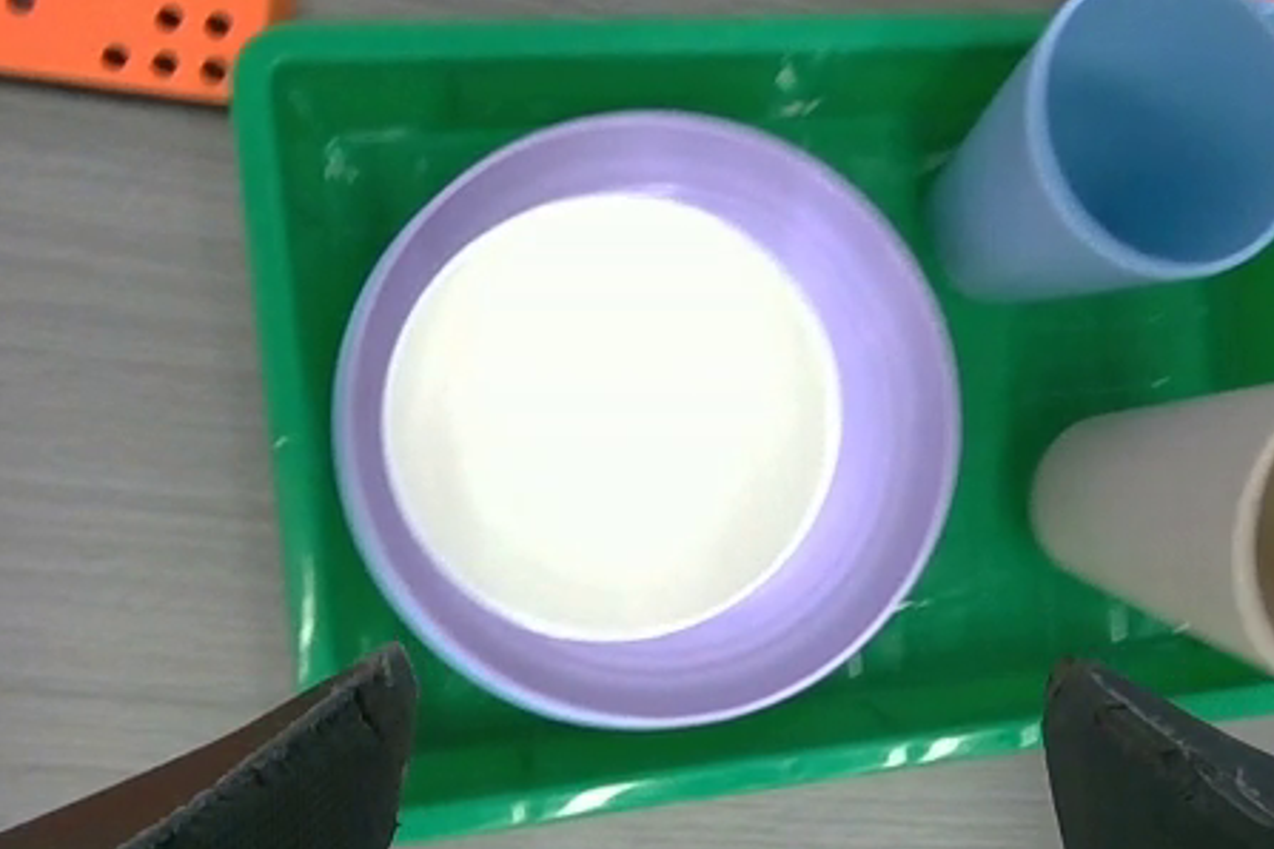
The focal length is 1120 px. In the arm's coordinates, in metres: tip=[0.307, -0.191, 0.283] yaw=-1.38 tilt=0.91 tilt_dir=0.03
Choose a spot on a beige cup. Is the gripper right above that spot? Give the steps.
Beige cup: pixel (1215, 508)
Spot straight below the gripper: (627, 624)
Error right in the image ≈ 0.148 m
Error up in the image ≈ 0.030 m
Image right, in the arm's axes = (cos(yaw), sin(yaw)) = (cos(-1.38), sin(-1.38)) = (0.190, -0.982)
Image up, in the arm's axes = (-sin(yaw), cos(yaw)) = (0.982, 0.190)
Move = error right · image right + error up · image up = 0.148 · (0.190, -0.982) + 0.030 · (0.982, 0.190) = (0.058, -0.140) m
New position = tip + move = (0.307, -0.191) + (0.058, -0.140) = (0.365, -0.331) m
Distance to move = √(0.058² + (-0.140)²) = 0.152 m
Lined up (within 0.02 m)? 0.152 ≥ 0.02, so no
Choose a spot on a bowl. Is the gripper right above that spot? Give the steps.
Bowl: pixel (842, 579)
Spot straight below the gripper: (627, 624)
Error right in the image ≈ 0.082 m
Error up in the image ≈ 0.012 m
Image right, in the arm's axes = (cos(yaw), sin(yaw)) = (cos(-1.38), sin(-1.38)) = (0.190, -0.982)
Image up, in the arm's axes = (-sin(yaw), cos(yaw)) = (0.982, 0.190)
Move = error right · image right + error up · image up = 0.082 · (0.190, -0.982) + 0.012 · (0.982, 0.190) = (0.027, -0.078) m
New position = tip + move = (0.307, -0.191) + (0.027, -0.078) = (0.334, -0.269) m
Distance to move = √(0.027² + (-0.078)²) = 0.083 m
Lined up (within 0.02 m)? 0.083 ≥ 0.02, so no
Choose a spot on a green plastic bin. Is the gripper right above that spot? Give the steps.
Green plastic bin: pixel (360, 118)
Spot straight below the gripper: (627, 624)
Error right in the image ≈ -0.079 m
Error up in the image ≈ 0.162 m
Image right, in the arm's axes = (cos(yaw), sin(yaw)) = (cos(-1.38), sin(-1.38)) = (0.190, -0.982)
Image up, in the arm's axes = (-sin(yaw), cos(yaw)) = (0.982, 0.190)
Move = error right · image right + error up · image up = -0.079 · (0.190, -0.982) + 0.162 · (0.982, 0.190) = (0.144, 0.108) m
New position = tip + move = (0.307, -0.191) + (0.144, 0.108) = (0.451, -0.083) m
Distance to move = √(0.144² + 0.108²) = 0.180 m
Lined up (within 0.02 m)? 0.180 ≥ 0.02, so no
